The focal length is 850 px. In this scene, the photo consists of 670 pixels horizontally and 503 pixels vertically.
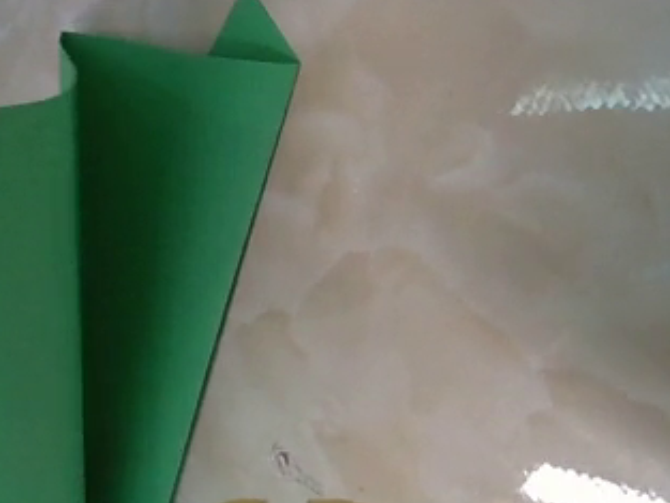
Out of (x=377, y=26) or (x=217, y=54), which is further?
(x=217, y=54)

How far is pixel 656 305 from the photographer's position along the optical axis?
0.332 feet

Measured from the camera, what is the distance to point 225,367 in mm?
170

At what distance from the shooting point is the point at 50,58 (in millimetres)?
197

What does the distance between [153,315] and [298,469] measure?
45 mm

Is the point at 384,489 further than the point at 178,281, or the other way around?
the point at 178,281

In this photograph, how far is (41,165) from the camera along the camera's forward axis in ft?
0.52

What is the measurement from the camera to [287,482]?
0.533 feet

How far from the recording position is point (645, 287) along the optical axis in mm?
102

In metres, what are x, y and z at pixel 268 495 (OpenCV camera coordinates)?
(-0.013, 0.048, 0.168)

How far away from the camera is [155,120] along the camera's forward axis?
164 millimetres

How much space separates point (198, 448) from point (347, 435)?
0.05m

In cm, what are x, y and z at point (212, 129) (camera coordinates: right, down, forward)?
(-2.3, -2.2, 15.3)

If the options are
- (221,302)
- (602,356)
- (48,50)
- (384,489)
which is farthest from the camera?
(48,50)

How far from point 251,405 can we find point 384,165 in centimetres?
6.2

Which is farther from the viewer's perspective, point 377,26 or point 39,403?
point 39,403

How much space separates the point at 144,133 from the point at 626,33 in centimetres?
10.0

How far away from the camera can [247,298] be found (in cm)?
15.9

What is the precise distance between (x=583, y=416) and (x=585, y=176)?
0.103 ft

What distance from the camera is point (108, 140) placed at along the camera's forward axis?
0.17m

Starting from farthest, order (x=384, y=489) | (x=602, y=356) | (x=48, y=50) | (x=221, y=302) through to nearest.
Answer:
1. (x=48, y=50)
2. (x=221, y=302)
3. (x=384, y=489)
4. (x=602, y=356)

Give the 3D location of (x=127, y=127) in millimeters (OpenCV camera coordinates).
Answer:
(-43, -26, 170)

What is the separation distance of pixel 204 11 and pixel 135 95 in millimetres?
26
